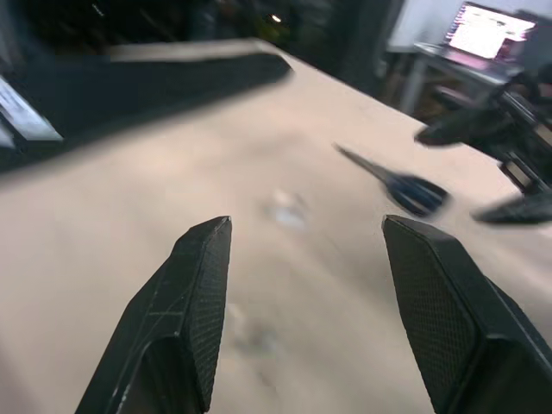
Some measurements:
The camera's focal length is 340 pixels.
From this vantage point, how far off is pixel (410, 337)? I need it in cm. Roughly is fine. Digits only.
8
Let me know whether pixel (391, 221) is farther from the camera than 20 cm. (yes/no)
no
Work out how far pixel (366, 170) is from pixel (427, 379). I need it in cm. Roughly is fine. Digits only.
42
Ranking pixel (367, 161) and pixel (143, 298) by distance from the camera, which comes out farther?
pixel (367, 161)
